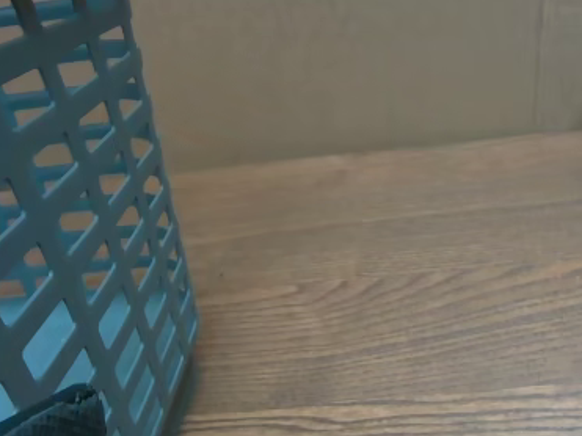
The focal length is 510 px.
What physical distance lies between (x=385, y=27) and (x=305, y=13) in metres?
0.088

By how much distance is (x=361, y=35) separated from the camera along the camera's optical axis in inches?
22.24

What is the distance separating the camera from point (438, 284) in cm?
37.7

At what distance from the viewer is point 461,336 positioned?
325 mm

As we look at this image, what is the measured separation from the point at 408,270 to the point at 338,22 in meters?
0.307

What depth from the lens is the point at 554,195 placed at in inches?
17.76

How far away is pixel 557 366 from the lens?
0.287m

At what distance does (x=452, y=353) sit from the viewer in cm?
31.5

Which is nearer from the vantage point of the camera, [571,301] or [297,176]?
[571,301]

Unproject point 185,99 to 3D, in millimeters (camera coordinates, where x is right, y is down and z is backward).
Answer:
(-122, -141, -637)

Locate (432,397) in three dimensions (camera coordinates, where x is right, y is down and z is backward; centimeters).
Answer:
(8.3, 10.6, -29.0)

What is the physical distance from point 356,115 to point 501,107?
0.562 ft

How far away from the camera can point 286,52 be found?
1.931 feet

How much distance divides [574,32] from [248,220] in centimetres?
40.6

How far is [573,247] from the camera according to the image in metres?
0.381

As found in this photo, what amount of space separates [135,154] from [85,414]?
0.190 m

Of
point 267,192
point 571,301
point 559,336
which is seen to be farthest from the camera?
point 267,192

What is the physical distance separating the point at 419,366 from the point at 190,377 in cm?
15.0

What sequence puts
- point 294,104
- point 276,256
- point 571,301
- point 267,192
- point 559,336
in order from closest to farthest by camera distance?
point 559,336
point 571,301
point 276,256
point 267,192
point 294,104

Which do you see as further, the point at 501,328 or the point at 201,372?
the point at 201,372

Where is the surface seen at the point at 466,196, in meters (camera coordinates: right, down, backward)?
(0.172, -0.021, -0.481)

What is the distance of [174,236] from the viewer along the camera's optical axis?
29.4 centimetres

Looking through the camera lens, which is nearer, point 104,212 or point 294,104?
point 104,212
